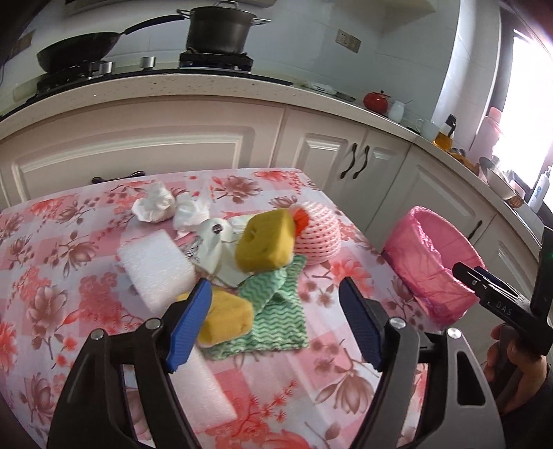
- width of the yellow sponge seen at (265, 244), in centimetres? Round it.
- Approximately 6 centimetres
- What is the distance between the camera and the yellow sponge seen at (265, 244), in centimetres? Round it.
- Approximately 20 centimetres
